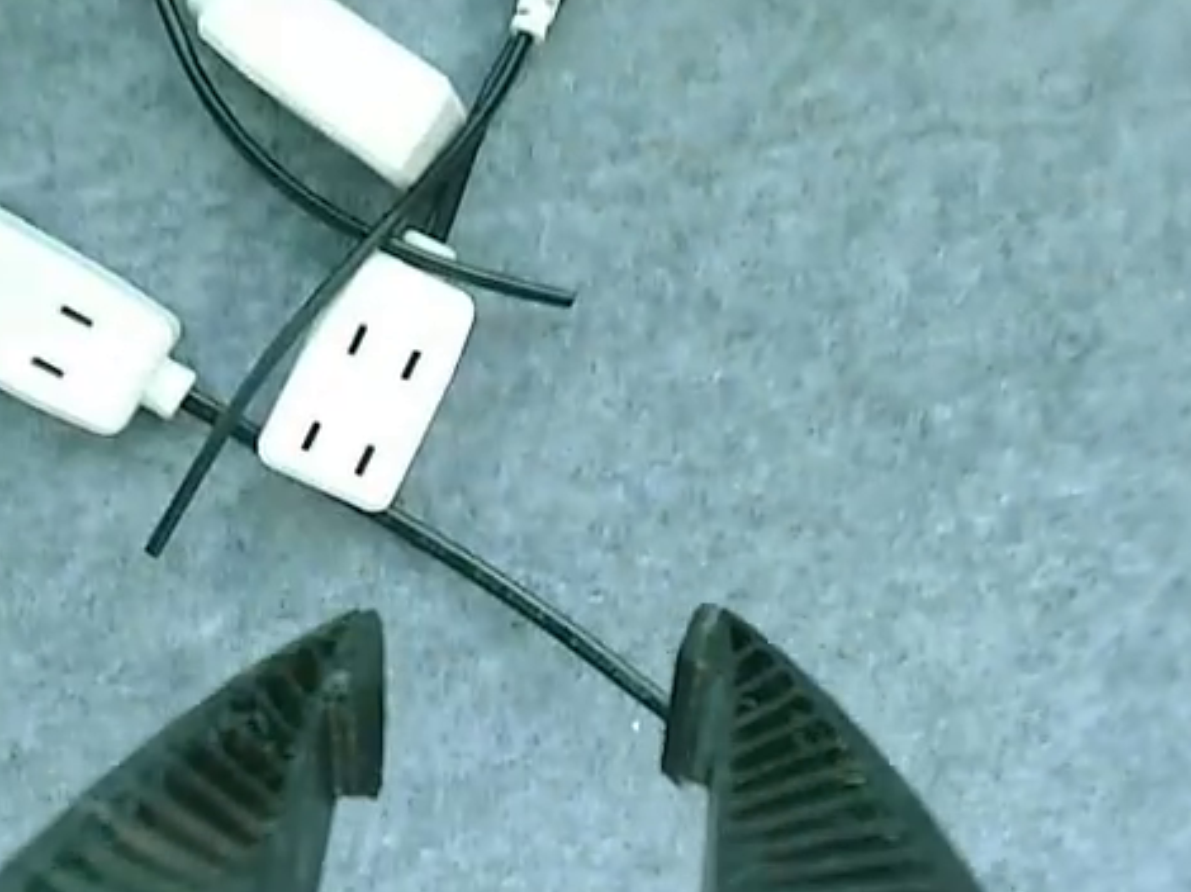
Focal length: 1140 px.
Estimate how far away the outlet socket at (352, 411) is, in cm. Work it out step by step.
Real size ~ 5.0 cm
Opposite edges: (317, 488), (419, 272)
Size in pixels = sqrt((419 - 317)**2 + (488 - 272)**2) = 239 px
Distance from the camera = focal length * real size / size in pixels = 1140 * 5.0 / 239 = 23.8 cm
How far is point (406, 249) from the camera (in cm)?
23.8
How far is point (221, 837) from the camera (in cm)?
9.3
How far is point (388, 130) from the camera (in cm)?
22.2
